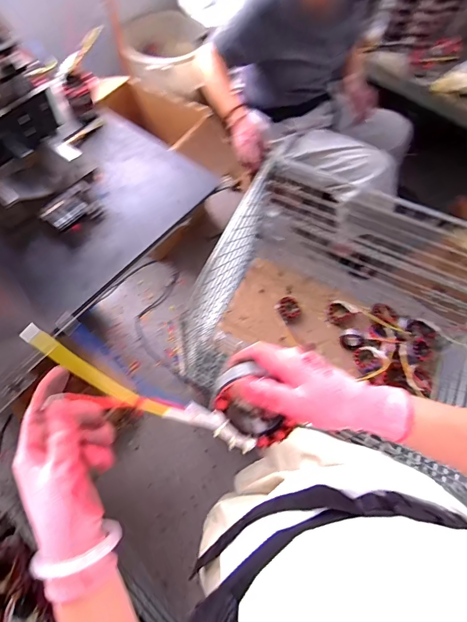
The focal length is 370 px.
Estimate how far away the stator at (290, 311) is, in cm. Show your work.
Opposite edges: (281, 298), (296, 321)
Actual size ≈ 10.4 cm
Size in the image = sqrt((296 - 281)^2 + (321 - 298)^2) = 27 px
Distance = focal length * actual size / size in the image = 370 * 10.4 / 27 = 142.5 cm
